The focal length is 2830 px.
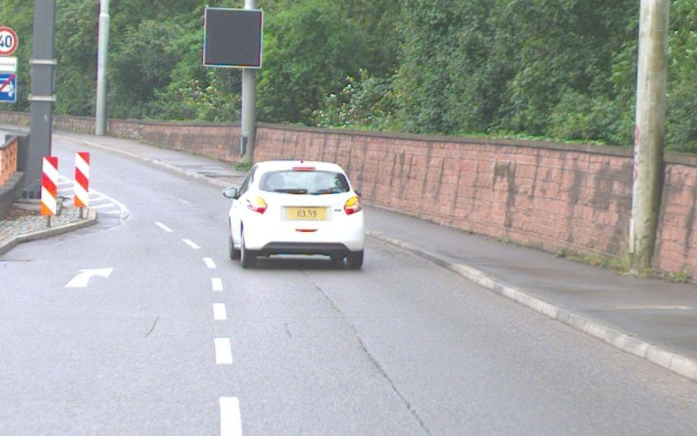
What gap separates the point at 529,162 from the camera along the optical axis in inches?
1831

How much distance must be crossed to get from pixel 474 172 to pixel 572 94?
2.38 metres

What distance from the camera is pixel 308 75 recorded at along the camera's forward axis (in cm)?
7893

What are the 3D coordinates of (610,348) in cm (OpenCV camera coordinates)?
(218, 108, 2341)

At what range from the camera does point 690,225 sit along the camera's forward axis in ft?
116

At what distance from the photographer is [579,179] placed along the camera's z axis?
42.4m

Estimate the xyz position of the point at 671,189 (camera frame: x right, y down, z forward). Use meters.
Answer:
(4.10, -0.36, 35.77)

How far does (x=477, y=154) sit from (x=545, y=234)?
6.44m

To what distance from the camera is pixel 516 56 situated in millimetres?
54028

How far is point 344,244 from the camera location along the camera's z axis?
124 feet

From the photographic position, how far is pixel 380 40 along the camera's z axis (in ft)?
261

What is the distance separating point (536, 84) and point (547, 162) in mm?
5734

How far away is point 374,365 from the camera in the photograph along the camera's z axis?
2060cm

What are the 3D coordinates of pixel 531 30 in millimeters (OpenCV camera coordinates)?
(3601, -3667, 55503)

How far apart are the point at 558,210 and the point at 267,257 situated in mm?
7255

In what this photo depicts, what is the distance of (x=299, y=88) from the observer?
7882 centimetres
